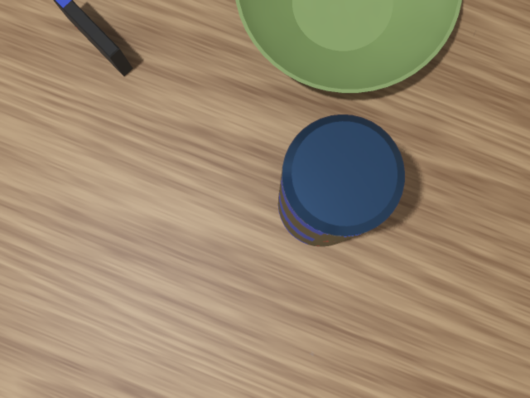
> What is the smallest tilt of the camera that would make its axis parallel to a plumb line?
6°.
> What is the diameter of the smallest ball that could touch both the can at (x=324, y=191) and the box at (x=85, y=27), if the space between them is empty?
12 centimeters.
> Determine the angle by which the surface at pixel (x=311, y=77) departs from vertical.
40°.
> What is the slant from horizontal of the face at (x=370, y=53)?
37°.
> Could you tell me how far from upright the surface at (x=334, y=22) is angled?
90°.
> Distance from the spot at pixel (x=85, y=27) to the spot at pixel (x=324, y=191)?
19 centimeters.
